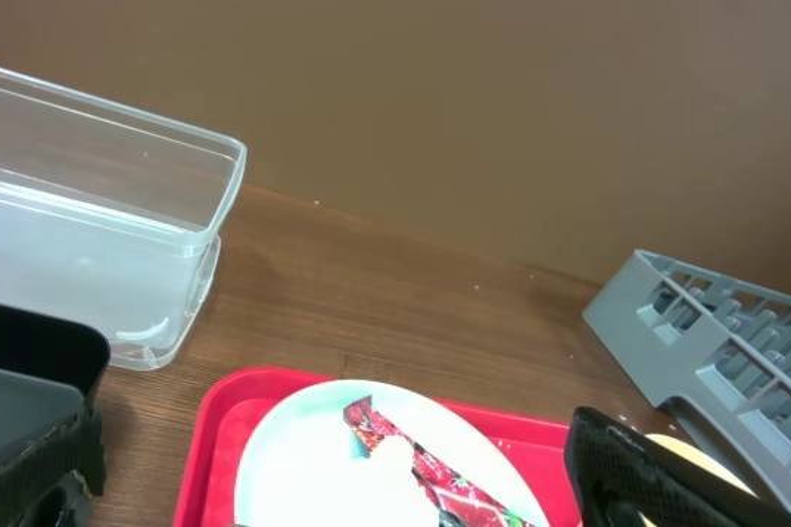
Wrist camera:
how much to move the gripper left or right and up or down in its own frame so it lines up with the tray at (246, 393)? The alignment correction needed for the tray at (246, 393) in gripper coordinates is 2.3 in left and 5.4 in down.
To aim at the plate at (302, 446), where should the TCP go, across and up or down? 0.8 in left and 5.9 in down, then it's aligned.
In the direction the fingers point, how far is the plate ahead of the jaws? Looks like 5.3 in.
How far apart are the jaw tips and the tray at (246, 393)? Estimated at 8.9 in.
